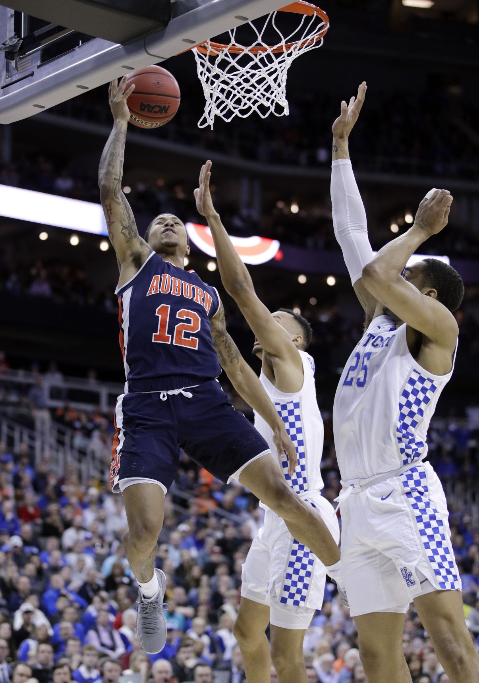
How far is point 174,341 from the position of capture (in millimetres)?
4980

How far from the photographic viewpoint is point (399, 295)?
152 inches

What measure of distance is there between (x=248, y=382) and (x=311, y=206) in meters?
26.3

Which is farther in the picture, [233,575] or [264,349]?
[233,575]

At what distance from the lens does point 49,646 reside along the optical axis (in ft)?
29.7

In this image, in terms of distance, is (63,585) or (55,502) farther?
(55,502)

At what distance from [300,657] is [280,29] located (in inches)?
473

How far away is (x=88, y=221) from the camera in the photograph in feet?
76.2

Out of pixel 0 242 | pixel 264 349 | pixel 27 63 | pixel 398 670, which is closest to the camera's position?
pixel 398 670

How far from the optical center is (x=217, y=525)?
47.5 feet

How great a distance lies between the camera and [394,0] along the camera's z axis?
31656 millimetres

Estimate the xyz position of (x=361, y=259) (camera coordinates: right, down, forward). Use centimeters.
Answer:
(69, -46, 473)

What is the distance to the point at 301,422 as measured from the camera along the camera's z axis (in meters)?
5.57

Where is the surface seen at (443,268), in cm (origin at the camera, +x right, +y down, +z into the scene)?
(104, -37, 427)

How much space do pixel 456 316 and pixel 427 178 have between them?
5.07 m

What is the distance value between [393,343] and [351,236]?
0.86 m

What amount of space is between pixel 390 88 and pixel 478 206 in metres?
5.72

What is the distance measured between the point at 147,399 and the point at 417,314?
5.85ft

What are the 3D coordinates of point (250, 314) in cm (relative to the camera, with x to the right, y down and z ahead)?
(7, -17, 525)

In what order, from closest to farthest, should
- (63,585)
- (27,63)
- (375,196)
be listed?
(27,63)
(63,585)
(375,196)

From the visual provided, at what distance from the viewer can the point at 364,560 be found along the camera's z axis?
13.0 feet

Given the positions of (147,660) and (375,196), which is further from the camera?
(375,196)

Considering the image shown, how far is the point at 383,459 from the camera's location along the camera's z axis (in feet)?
13.4
